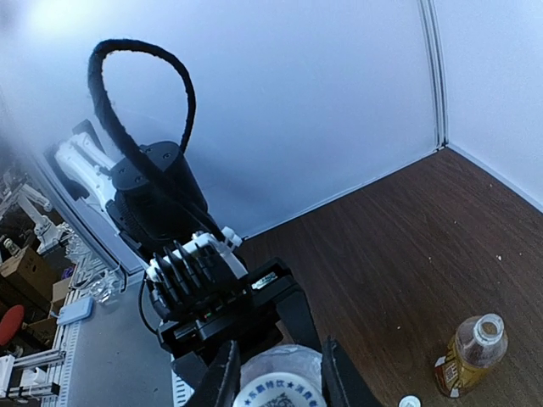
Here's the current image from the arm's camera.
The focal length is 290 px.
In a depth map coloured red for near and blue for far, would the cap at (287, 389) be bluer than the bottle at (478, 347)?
No
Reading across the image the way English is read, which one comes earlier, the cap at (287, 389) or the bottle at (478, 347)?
The cap
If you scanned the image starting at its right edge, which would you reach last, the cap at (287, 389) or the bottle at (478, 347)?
The cap
